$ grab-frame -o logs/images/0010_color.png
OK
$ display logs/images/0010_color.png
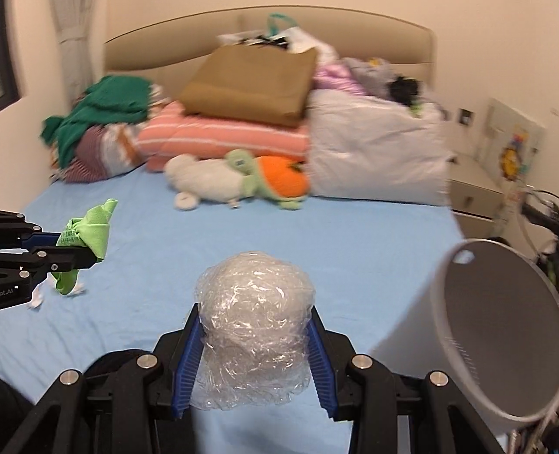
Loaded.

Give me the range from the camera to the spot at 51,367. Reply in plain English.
Its depth is about 34.8 cm.

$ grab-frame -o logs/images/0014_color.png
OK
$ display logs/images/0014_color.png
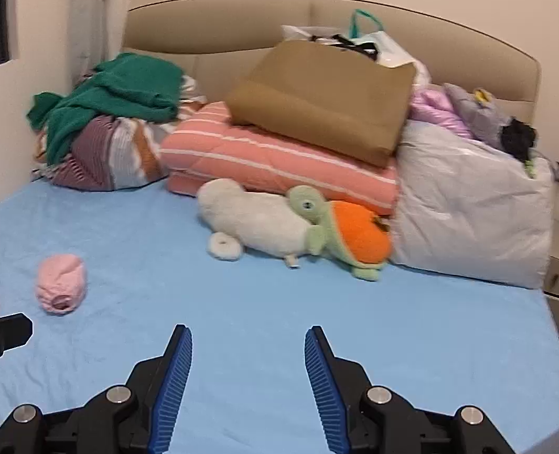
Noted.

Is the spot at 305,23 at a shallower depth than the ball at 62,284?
no

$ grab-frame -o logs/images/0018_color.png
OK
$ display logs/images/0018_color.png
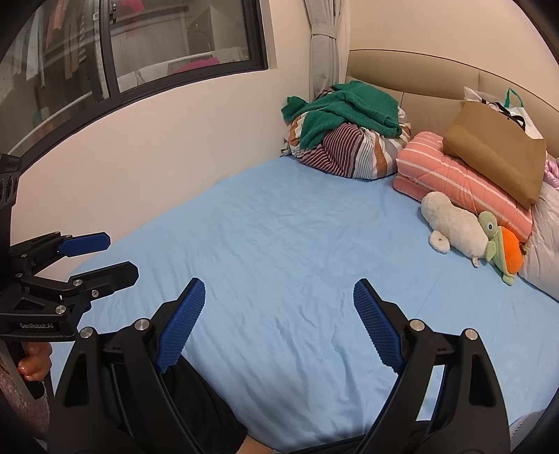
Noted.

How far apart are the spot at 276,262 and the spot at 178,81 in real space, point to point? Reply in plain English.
86.9 cm or so.

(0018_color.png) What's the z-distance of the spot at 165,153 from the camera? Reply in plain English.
Estimated at 75.8 cm.

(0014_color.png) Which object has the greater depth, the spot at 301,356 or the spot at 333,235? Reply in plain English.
The spot at 333,235 is deeper.

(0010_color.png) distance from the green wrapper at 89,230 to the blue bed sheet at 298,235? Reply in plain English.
Straight line: 55.6 cm.

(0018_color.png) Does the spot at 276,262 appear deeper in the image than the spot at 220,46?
no

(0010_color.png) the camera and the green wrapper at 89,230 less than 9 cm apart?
no

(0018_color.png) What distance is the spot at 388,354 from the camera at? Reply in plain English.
6.9 cm.

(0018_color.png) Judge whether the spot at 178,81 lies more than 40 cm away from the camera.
yes

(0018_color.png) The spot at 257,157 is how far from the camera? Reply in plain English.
It's about 108.1 cm away.

